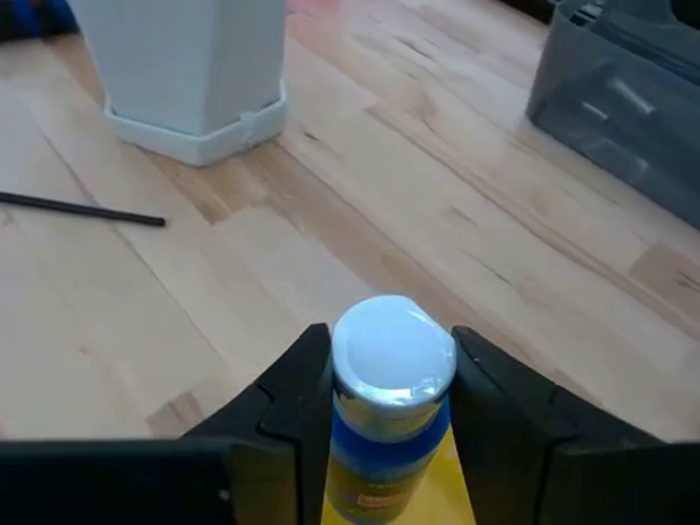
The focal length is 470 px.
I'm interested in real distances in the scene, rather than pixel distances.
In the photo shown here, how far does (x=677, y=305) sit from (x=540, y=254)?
83 mm

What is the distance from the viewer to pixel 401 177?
328 millimetres

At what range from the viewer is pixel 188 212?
0.29 m

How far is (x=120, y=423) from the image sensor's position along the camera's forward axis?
215 mm

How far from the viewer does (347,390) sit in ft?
0.31

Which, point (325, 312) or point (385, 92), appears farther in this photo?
point (385, 92)

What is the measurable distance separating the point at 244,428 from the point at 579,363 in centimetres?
23.8

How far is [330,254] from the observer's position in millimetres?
283

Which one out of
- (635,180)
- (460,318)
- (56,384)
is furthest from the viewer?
(635,180)

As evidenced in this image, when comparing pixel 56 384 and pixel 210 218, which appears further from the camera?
pixel 210 218

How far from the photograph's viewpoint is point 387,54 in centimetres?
41.9

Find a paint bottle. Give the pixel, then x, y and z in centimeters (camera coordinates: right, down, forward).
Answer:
(388, 382), at (0.8, 2.4, 9.4)

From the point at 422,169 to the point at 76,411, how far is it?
25.1 centimetres

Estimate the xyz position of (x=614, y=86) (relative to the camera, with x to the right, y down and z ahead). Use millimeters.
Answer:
(173, -115, 310)

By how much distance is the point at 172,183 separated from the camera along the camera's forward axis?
307mm

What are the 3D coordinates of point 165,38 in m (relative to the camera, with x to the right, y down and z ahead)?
(-0.098, -0.119, 0.250)

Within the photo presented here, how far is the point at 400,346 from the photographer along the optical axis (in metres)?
0.10

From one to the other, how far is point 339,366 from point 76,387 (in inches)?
7.27
